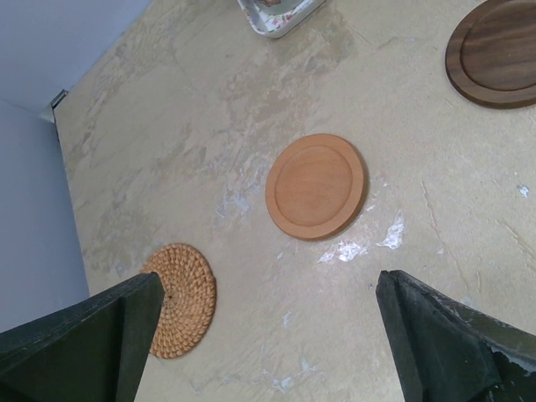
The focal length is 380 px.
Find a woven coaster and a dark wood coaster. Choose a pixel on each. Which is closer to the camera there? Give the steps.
Woven coaster: pixel (181, 300), depth ≈ 35.4 cm
Dark wood coaster: pixel (521, 51), depth ≈ 25.6 cm
Comparison: 25.6 < 35.4
Answer: dark wood coaster
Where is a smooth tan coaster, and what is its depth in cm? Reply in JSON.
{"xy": [316, 186], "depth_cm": 31.0}
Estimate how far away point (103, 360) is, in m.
0.10
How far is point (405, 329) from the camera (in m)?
0.12
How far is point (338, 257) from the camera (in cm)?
29.3
